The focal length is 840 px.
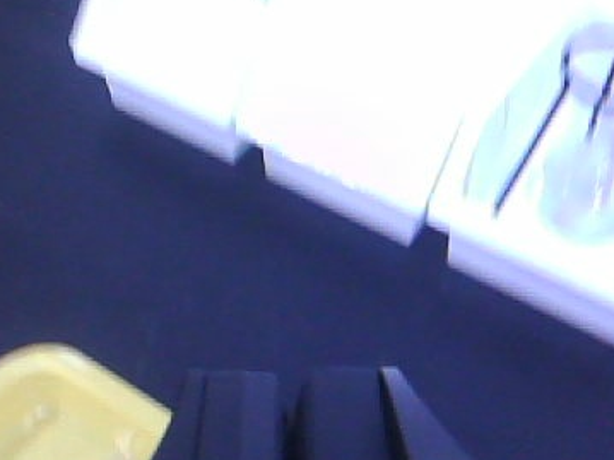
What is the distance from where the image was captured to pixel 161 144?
68.4 cm

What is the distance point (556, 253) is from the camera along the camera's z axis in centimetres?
52.4

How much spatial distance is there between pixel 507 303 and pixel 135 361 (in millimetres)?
249

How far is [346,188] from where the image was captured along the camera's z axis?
0.607 m

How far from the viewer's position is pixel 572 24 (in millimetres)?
624

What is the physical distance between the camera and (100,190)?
644mm

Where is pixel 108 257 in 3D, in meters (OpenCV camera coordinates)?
(-0.140, 0.019, 0.595)

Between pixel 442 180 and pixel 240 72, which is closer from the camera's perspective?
pixel 442 180

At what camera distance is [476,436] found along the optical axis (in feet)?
1.658

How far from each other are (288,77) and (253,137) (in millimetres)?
52

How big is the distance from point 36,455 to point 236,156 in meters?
0.283

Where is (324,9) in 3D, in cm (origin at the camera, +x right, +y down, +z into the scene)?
(1.3, -16.6, 63.2)

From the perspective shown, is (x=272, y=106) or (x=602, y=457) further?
(x=272, y=106)

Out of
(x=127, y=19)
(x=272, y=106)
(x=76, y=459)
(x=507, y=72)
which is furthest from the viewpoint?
(x=127, y=19)

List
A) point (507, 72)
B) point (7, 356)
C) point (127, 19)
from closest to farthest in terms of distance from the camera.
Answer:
point (7, 356), point (507, 72), point (127, 19)

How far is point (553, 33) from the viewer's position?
608mm

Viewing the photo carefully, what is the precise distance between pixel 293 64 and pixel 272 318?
0.188 m

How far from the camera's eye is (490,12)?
692mm

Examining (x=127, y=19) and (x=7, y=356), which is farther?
(x=127, y=19)

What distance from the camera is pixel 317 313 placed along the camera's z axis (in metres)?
0.567

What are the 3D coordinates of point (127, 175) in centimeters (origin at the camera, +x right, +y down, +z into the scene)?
(-14.1, -4.3, 65.7)

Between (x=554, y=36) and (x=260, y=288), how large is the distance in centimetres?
27.6

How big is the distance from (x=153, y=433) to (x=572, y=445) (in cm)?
24.2
